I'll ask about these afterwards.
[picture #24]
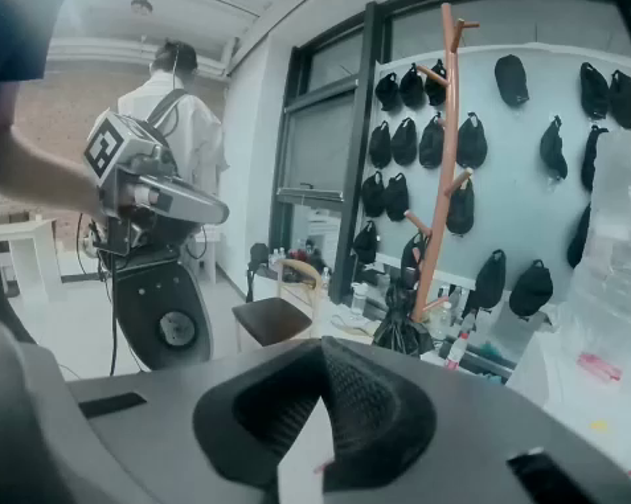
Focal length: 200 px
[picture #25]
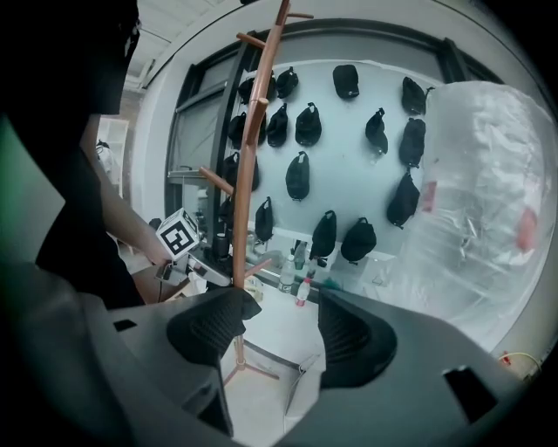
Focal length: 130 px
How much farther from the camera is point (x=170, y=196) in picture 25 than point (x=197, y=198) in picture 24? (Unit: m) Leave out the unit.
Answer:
1.110
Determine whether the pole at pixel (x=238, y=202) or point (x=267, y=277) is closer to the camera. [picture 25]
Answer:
pole at pixel (x=238, y=202)
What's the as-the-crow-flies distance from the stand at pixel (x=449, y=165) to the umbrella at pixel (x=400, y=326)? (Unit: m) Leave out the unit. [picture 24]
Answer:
0.420
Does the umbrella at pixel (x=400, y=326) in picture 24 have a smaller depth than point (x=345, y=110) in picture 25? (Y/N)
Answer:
Y.
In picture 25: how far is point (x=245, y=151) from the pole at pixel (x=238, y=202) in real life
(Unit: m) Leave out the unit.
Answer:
0.104
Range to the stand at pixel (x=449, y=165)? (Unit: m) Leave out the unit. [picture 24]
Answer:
0.393
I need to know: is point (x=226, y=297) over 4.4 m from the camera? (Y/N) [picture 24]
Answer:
N.
